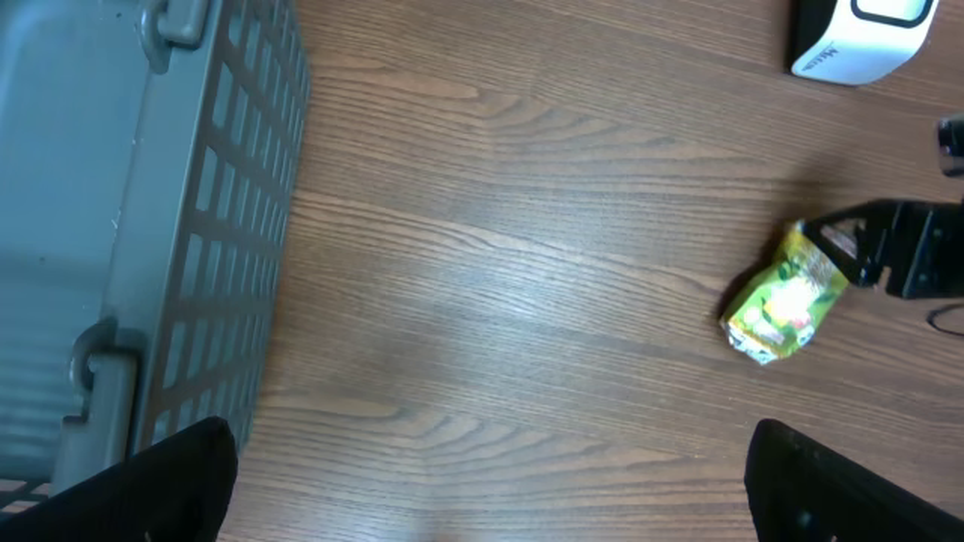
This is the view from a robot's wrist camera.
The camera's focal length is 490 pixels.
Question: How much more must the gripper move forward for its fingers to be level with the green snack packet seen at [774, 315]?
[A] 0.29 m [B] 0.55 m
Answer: A

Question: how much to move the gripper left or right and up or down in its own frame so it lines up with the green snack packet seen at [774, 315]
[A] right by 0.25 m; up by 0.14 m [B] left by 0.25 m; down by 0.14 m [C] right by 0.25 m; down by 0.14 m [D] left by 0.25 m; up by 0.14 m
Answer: C

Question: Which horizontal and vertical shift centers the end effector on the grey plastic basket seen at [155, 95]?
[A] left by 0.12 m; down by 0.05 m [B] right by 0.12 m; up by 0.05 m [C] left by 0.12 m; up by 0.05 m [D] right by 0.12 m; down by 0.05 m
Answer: C

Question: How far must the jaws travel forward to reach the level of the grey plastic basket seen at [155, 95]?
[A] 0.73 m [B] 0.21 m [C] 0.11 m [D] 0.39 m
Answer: C

